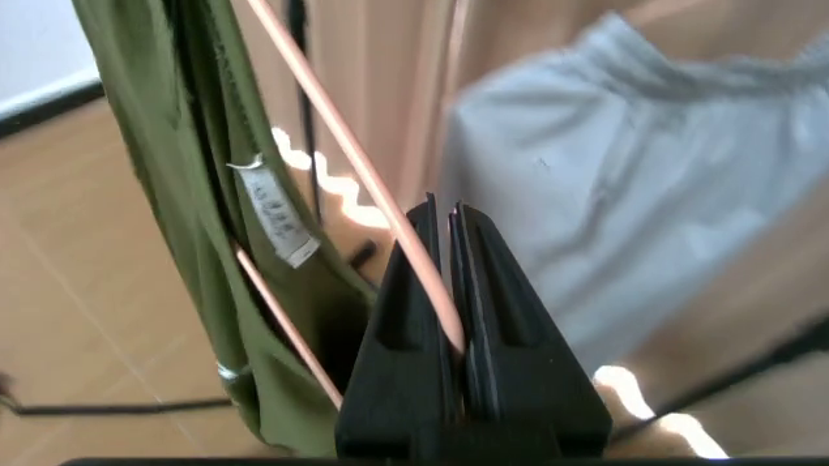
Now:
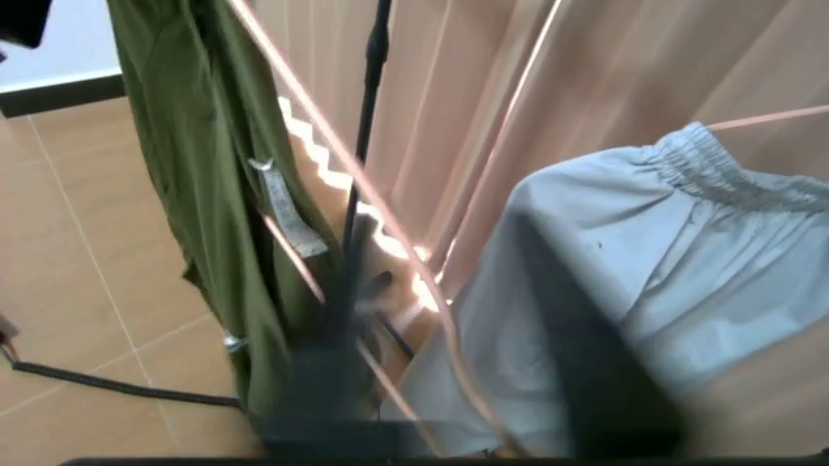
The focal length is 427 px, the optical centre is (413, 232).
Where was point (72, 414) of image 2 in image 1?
[89, 446]
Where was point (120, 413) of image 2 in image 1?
[137, 434]
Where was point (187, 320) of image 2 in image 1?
[183, 330]
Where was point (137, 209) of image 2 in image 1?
[104, 233]
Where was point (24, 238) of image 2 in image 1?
out of view
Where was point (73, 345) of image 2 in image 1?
[73, 380]
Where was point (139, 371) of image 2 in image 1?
[145, 391]
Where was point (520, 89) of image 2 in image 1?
[456, 25]
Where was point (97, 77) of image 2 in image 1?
[26, 105]
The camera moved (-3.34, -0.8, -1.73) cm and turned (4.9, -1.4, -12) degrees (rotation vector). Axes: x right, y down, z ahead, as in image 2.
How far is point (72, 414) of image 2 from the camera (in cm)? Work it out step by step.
Same point in image 1: (89, 446)
Lens distortion: small
Corrected for the turn = (89, 446) rotated by (-4.9, 1.4, 12) degrees = (51, 415)
Parallax in x = 51 - 72 = -21 px
Pixels from centre = 51 - 413 = -362 px
Depth = (focal length · move right - pixels from centre · move ahead) / parallax = (427 · (-3.34) - (-362) · (-1.73)) / (-21) = (-1426.18 - 626.26) / (-21) = -2052.44 / (-21) = 97.7 cm
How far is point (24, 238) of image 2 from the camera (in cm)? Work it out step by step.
Same point in image 1: out of view, so can't triangulate
Depth by eye ≈ 122.1 cm
